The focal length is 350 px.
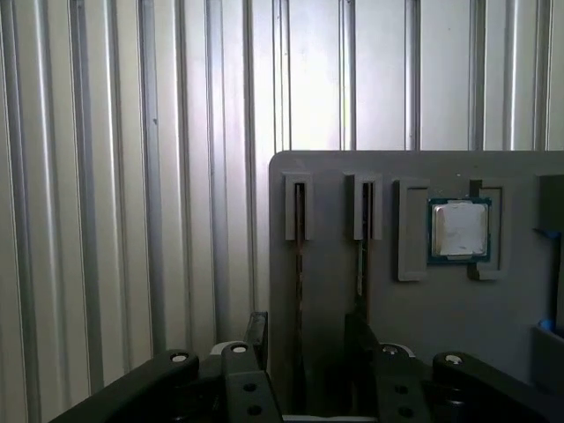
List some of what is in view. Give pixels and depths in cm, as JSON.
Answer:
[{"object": "ram", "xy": [300, 282], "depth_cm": 20.2}, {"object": "grey holder", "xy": [423, 352], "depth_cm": 21.0}, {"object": "processor chip", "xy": [458, 229], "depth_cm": 19.4}, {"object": "slatted bench", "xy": [115, 176], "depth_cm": 20.9}]

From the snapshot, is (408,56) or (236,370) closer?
(236,370)

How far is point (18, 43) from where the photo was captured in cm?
20.3

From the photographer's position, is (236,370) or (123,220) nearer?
(236,370)

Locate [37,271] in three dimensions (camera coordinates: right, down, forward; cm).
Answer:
(-15.0, 3.5, 21.1)

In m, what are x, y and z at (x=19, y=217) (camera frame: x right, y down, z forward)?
(-0.160, 0.001, 0.209)

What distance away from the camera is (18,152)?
207 millimetres

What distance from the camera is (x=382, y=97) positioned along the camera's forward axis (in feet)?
0.68

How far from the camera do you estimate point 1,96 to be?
0.20 meters

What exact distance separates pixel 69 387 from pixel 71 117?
0.547ft

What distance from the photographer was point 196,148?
0.21 metres

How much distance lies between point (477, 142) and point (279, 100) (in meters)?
0.12

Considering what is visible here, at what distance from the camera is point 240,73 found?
20.6 centimetres

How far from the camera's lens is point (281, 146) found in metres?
0.21

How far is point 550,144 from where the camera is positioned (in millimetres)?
211

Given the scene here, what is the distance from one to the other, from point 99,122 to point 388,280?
0.20m

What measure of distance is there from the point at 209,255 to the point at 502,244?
0.17 m
